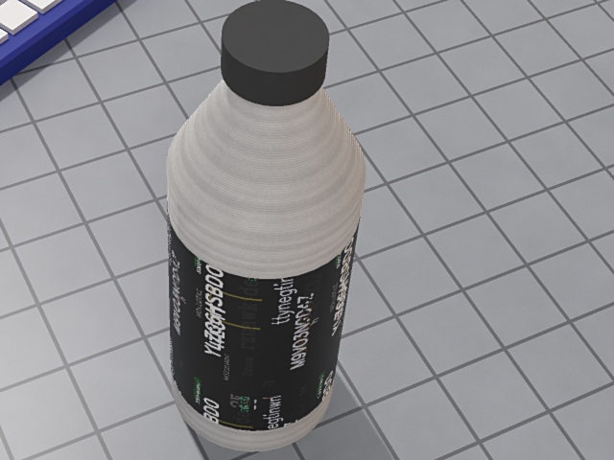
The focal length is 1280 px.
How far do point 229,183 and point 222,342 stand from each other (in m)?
0.071

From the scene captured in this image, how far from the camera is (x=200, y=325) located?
1.373 feet

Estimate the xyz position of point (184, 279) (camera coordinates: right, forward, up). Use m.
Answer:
(-0.039, 0.408, -0.016)

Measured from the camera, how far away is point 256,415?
0.450m

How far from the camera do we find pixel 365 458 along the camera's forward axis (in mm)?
472

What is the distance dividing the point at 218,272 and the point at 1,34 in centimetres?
24.0

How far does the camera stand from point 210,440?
471mm

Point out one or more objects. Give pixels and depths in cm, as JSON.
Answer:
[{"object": "bottle", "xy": [261, 235], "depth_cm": 37.4}]

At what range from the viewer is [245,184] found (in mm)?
369

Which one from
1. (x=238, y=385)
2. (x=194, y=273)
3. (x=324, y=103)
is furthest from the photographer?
(x=238, y=385)

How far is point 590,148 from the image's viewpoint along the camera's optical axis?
0.582m

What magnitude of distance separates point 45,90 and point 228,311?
219 mm

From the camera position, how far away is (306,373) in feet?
1.442

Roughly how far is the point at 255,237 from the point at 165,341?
0.448 ft

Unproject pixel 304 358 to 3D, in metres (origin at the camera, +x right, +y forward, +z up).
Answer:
(-0.001, 0.431, -0.044)

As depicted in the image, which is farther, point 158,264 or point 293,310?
point 158,264

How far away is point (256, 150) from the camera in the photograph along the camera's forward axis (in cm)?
36.4

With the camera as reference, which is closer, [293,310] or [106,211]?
[293,310]
